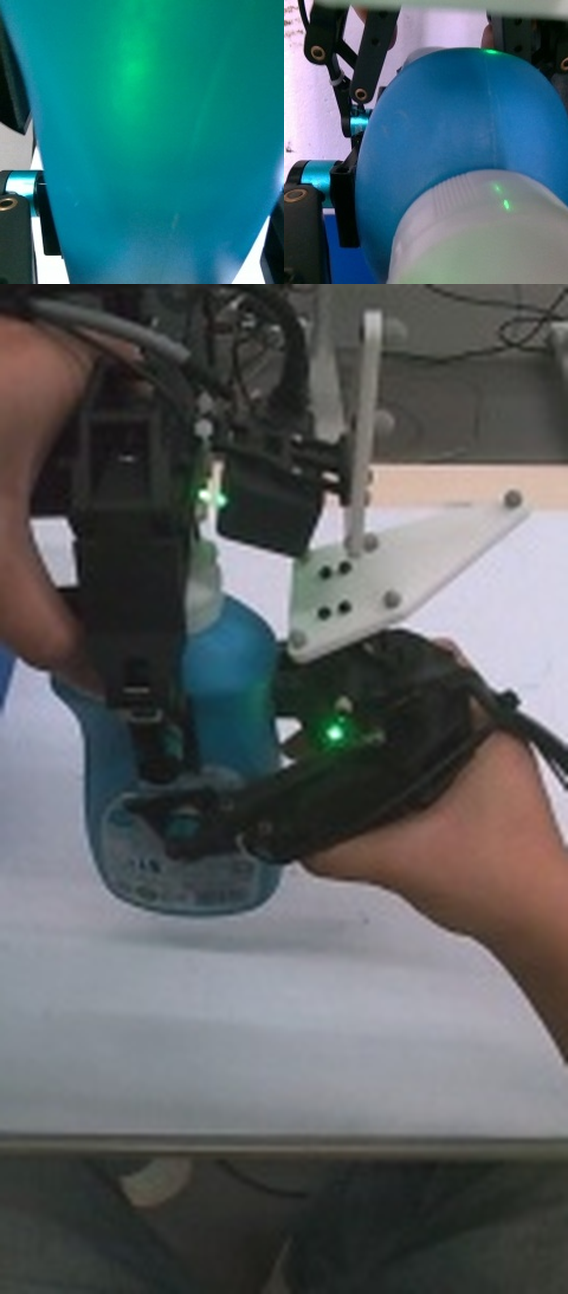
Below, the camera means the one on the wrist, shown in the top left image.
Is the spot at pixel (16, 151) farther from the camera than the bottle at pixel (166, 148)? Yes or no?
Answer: yes
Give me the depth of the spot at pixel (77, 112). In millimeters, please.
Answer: The picture puts the spot at pixel (77, 112) at a depth of 44 mm.
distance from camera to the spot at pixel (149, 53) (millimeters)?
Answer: From the viewpoint of this photo, the spot at pixel (149, 53) is 38 mm away.
